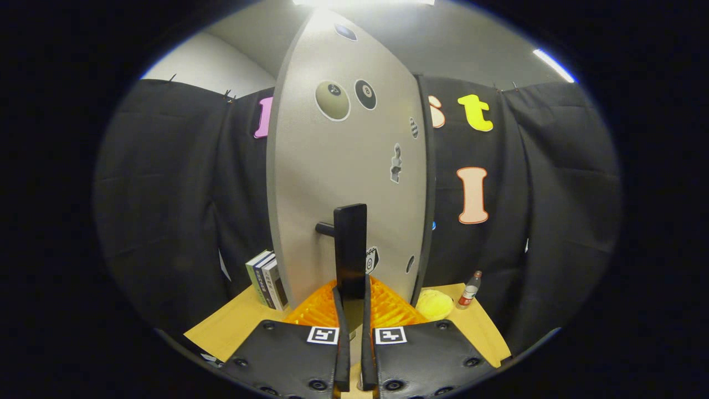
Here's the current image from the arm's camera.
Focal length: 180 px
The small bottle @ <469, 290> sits 515 mm from the camera.
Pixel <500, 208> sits 644 mm from the camera.
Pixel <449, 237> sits 707 mm from the camera.
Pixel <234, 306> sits 540 mm from the camera.
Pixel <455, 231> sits 699 mm from the camera.
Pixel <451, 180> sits 662 mm from the camera.
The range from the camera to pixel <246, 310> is 534 mm.
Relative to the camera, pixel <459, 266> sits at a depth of 723 mm.
